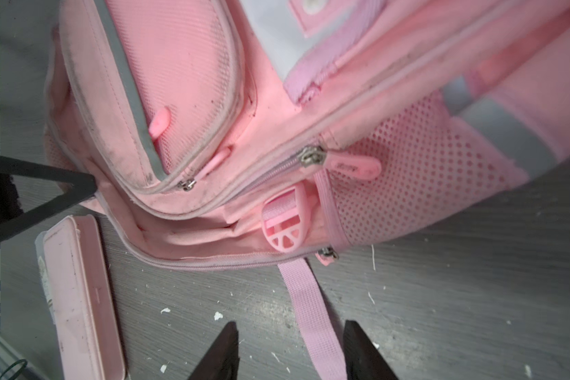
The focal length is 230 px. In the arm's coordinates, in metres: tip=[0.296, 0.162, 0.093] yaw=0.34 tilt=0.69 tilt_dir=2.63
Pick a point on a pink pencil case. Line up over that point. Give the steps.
Pink pencil case: at (82, 304)
Spot straight below the gripper: (344, 278)
Gap right in the picture ~ -0.295 m
Gap up in the picture ~ -0.056 m
Picture right, in the arm's axes = (cos(yaw), sin(yaw)) = (cos(0.34), sin(0.34)) = (0.943, 0.333)
Picture up, in the arm's axes = (-sin(yaw), cos(yaw)) = (-0.333, 0.943)
Move = gap right * picture right + gap up * picture up = -0.295 * (0.943, 0.333) + (-0.056) * (-0.333, 0.943) = (-0.260, -0.151) m
New position = tip + move = (0.296, 0.162) + (-0.260, -0.151) = (0.036, 0.011) m
Distance to move = sqrt((-0.260)**2 + (-0.151)**2) = 0.301 m
Lined up before the move (within 0.02 m)? 0.301 >= 0.02, so no
